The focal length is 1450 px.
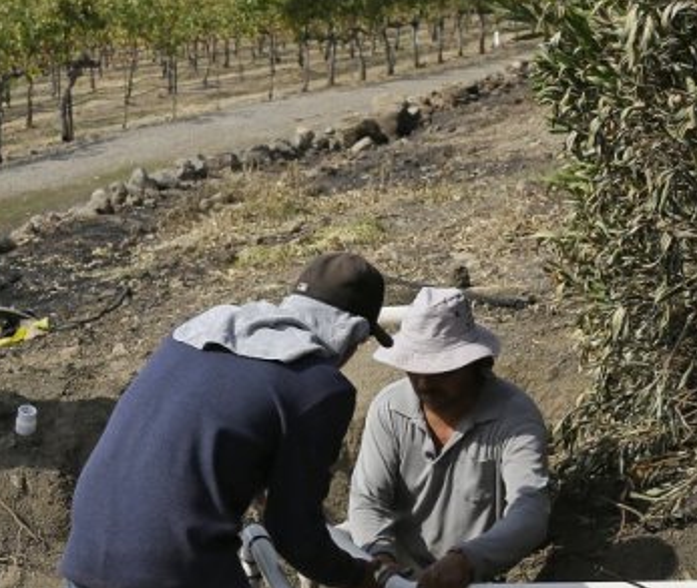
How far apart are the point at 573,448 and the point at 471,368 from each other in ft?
3.50

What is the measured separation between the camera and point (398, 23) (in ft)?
137

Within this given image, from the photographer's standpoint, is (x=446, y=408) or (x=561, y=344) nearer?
(x=446, y=408)

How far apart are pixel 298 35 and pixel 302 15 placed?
929mm

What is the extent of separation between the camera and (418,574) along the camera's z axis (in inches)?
180

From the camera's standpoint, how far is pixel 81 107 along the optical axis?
36.9 m

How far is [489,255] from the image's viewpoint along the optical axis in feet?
30.2

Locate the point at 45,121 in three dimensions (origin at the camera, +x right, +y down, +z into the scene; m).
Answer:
(-7.31, -4.17, 34.57)

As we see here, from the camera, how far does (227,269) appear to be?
963 centimetres

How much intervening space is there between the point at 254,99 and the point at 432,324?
30.8 metres

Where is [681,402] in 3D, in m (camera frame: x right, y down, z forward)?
(1.12, 0.37, 4.99)

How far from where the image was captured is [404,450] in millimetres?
4955

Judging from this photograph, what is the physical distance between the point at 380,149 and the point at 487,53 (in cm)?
2836

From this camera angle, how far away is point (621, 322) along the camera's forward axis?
4966mm

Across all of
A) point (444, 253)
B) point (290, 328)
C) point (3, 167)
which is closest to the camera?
point (290, 328)

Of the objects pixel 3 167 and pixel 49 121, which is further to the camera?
pixel 49 121

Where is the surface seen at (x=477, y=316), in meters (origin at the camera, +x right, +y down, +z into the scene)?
(0.67, 0.12, 7.66)

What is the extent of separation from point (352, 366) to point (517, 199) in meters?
4.19

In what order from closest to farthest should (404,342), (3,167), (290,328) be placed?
(290,328) < (404,342) < (3,167)

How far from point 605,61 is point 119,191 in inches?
331

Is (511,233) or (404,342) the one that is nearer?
(404,342)

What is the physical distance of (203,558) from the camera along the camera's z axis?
3.72 m

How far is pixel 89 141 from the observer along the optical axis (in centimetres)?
2800
